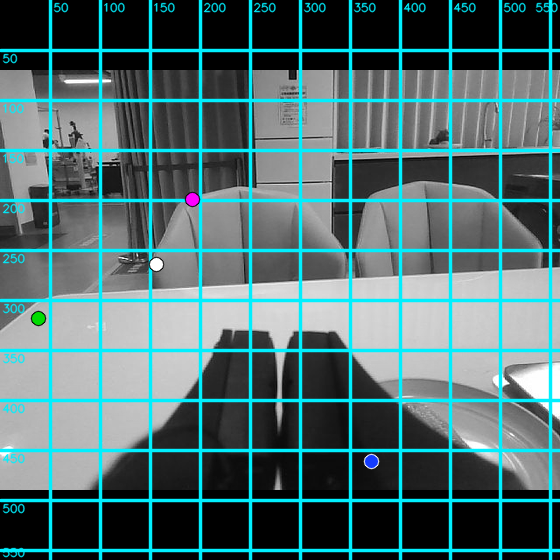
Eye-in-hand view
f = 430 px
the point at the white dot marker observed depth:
1.027 meters.
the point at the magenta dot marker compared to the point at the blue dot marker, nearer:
The point at the blue dot marker.
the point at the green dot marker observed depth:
0.721 meters.
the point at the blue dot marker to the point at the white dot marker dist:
1.013 meters.
